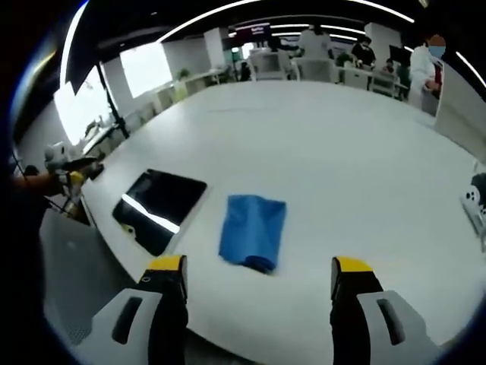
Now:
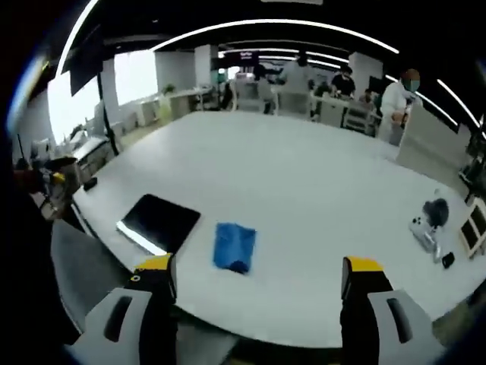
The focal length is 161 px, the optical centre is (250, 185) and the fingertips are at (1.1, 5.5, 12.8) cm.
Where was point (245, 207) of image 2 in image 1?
[269, 173]
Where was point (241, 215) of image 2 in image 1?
[263, 185]
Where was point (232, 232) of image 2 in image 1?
[248, 207]
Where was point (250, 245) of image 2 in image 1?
[278, 226]
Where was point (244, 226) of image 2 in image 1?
[267, 198]
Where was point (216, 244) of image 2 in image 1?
[224, 228]
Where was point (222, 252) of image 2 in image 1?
[234, 241]
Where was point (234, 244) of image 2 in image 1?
[250, 225]
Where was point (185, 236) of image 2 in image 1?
[187, 212]
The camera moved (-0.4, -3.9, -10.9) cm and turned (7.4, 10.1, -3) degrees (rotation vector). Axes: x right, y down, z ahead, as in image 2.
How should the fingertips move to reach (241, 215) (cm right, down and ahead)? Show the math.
Match in image 1: (263, 185)
Lens distortion: small
Without the rotation = (263, 185) rotated by (-7.4, -10.1, 3) degrees = (234, 206)
Shift in y = 206 - 215 = -9 px, too small to triangulate
Estimated depth ≈ 37.0 cm
Right of the camera ≈ -1.9 cm
Down from the camera ≈ 7.0 cm
Offset = (right, down, depth) - fingertips = (-1.9, 7.0, 37.0) - (1.1, 5.5, 12.8) = (-3.0, 1.5, 24.2) cm
Would the fingertips close on that exact spot? no
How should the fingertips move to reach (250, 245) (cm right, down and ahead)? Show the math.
Match in image 1: (278, 226)
Lens distortion: small
Without the rotation = (278, 226) rotated by (-7.4, -10.1, 3) degrees = (247, 249)
Shift in y = 249 - 245 = 4 px, too small to triangulate
Estimated depth ≈ 29.9 cm
Right of the camera ≈ 0.2 cm
Down from the camera ≈ 11.8 cm
Offset = (right, down, depth) - fingertips = (0.2, 11.8, 29.9) - (1.1, 5.5, 12.8) = (-0.9, 6.3, 17.1) cm
Would the fingertips close on that exact spot? no
